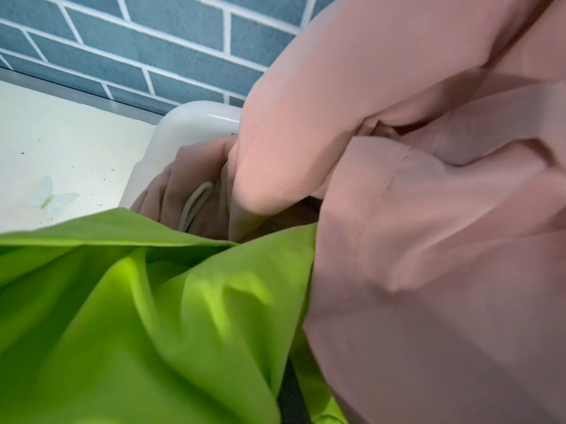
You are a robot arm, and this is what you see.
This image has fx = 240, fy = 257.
- distant one of pixel [251, 183], pixel [127, 44]: Pixel [127, 44]
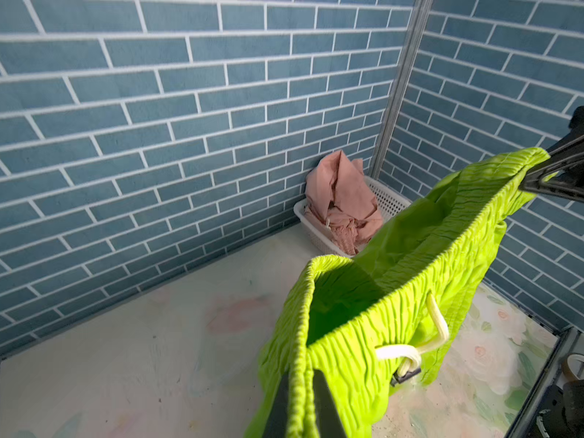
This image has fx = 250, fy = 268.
- distant one of pixel [133, 277], pixel [135, 387]: Pixel [133, 277]
